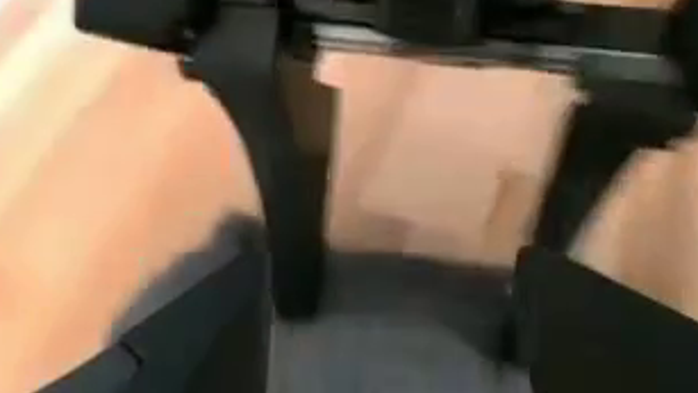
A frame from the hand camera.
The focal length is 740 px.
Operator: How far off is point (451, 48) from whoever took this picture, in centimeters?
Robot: 19.6
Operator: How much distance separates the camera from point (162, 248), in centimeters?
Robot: 26.5
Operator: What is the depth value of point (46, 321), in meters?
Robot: 0.251
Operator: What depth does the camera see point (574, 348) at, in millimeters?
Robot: 88
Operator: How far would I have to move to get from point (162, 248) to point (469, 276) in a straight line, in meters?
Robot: 0.109
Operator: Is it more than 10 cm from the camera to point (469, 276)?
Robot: yes
